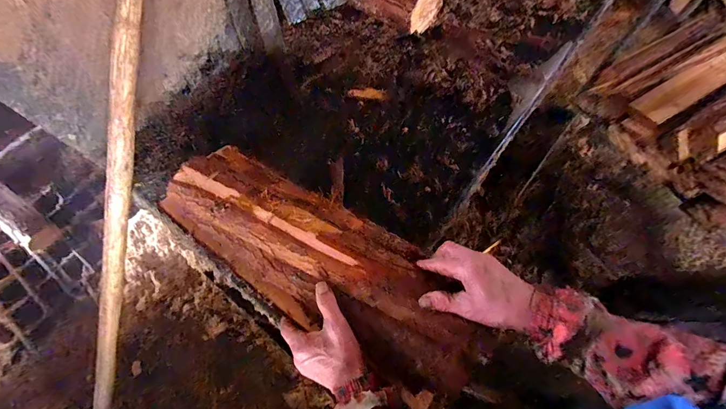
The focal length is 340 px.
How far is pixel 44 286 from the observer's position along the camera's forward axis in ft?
4.766

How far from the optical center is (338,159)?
594 millimetres

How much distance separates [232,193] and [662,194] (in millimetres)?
1655

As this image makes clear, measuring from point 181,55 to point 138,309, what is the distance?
1.130 metres

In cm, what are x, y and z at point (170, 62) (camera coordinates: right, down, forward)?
(-33.0, -24.3, 58.4)

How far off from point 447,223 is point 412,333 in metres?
0.204

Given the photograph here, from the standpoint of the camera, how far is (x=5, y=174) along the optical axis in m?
1.706

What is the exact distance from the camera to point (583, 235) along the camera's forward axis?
1457 millimetres

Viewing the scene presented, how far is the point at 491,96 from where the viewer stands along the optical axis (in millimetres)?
629

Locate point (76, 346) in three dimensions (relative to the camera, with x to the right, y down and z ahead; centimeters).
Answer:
(-125.1, 62.1, 148.5)

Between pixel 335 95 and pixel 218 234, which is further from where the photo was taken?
pixel 335 95

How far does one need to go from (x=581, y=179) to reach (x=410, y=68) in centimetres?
134.7

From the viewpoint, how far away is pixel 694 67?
133.3 centimetres

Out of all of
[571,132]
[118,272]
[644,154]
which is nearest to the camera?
[118,272]

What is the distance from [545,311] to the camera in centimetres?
35.1

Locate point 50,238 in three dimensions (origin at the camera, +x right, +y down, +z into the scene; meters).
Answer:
(-1.365, 0.149, 1.487)

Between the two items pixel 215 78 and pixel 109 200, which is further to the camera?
pixel 215 78

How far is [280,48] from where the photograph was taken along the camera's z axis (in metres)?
0.692

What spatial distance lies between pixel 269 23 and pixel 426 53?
311mm

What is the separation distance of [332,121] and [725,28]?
7.182 feet

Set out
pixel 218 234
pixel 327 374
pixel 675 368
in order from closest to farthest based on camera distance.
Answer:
pixel 675 368 → pixel 327 374 → pixel 218 234

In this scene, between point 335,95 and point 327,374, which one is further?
point 335,95

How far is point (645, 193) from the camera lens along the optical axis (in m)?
1.450
